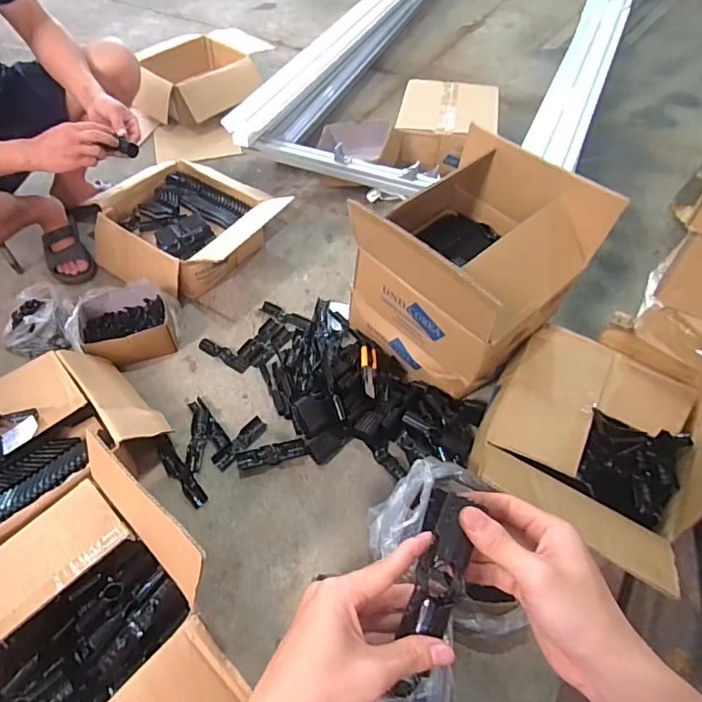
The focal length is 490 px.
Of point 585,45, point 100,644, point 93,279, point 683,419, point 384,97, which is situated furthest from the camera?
point 384,97

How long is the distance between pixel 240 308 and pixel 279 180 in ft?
1.791

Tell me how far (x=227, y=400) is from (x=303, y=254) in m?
0.482

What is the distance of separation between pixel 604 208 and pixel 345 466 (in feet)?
2.025

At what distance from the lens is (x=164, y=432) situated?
90.5 centimetres

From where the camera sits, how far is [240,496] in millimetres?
894

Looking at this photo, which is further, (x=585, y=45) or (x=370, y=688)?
(x=585, y=45)

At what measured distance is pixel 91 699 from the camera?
61.6 centimetres

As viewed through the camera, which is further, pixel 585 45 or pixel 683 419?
pixel 585 45

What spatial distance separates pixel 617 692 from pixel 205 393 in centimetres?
84.7

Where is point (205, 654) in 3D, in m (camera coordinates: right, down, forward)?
(-0.200, 0.409, 0.636)

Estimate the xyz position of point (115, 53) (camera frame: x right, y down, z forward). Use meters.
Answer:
(-0.564, -0.706, 1.095)

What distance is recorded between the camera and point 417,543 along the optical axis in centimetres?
38.7

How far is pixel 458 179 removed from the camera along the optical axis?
1024mm

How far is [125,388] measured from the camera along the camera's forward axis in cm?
94.4

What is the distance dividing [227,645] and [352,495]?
321mm

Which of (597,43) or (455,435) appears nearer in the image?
(455,435)

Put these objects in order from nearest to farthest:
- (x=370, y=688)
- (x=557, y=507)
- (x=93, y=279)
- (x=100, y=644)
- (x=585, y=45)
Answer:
(x=370, y=688) → (x=100, y=644) → (x=557, y=507) → (x=93, y=279) → (x=585, y=45)

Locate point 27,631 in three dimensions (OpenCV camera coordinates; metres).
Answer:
(-0.477, 0.413, 0.654)

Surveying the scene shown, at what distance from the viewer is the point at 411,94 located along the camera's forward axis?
1514 mm

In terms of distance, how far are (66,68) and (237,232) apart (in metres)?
0.522

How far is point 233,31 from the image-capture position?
1829 millimetres

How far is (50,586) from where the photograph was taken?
2.077 ft
